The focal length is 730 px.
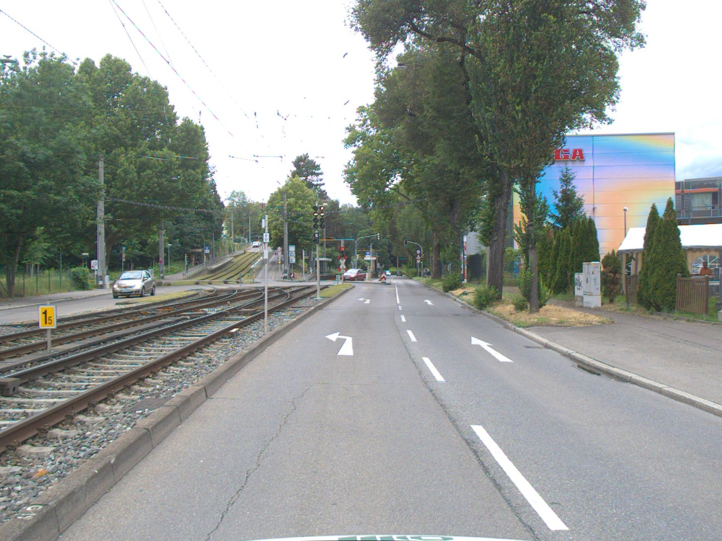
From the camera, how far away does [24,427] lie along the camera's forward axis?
7.46 metres

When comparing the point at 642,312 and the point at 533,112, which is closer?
the point at 533,112

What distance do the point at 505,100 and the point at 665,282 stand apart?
7.08m

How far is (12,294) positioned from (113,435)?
140ft

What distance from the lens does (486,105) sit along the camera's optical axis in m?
22.0

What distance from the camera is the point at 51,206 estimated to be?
4346cm

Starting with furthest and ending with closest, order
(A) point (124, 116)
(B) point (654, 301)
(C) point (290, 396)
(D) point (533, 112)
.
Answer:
(A) point (124, 116) → (B) point (654, 301) → (D) point (533, 112) → (C) point (290, 396)

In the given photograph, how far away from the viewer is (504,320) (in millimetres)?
23088

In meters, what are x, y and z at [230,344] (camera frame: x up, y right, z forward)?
(-1.49, -2.75, 15.34)

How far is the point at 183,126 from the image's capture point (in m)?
76.2

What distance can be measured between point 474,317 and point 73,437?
66.0 feet

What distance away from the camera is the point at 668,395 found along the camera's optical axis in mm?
9908

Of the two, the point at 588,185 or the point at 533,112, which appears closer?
the point at 533,112

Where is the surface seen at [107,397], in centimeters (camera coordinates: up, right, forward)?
(-145, -305, 875)

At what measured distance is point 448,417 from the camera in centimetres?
784

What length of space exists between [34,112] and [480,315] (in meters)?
30.9

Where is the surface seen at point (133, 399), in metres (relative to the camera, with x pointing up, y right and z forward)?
(-1.48, -2.72, 8.72)

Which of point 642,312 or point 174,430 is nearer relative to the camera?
point 174,430

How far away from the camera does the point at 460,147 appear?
28.7 m

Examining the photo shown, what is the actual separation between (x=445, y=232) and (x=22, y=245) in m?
28.9

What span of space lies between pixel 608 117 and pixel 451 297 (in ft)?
49.9

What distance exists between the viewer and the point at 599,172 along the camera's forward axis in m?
65.2

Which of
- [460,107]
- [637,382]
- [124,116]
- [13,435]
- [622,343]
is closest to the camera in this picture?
[13,435]
